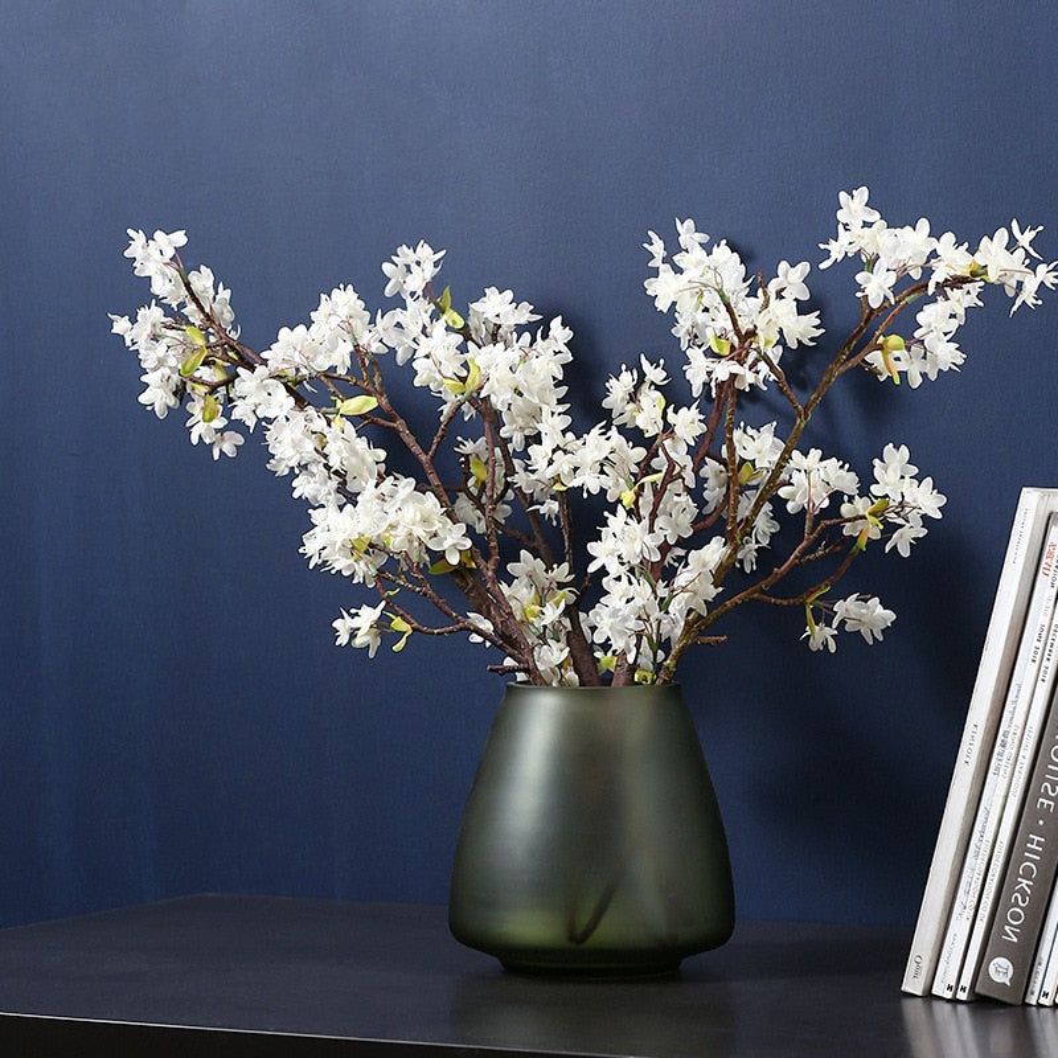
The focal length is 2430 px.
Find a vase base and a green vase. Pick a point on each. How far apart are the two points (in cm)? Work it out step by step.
Vase base: pixel (593, 970), depth ≈ 148.4 cm
Green vase: pixel (591, 835), depth ≈ 147.9 cm
Offset in the image plane ≈ 8.3 cm
Depth offset = 148.4 - 147.9 = 0.5 cm
Distance = sqrt(offset in the image plane^2 + depth offset^2) = sqrt(8.3^2 + 0.5^2) = 8.3 cm
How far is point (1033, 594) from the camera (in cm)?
143.7
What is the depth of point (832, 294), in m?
1.67
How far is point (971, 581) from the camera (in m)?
1.63
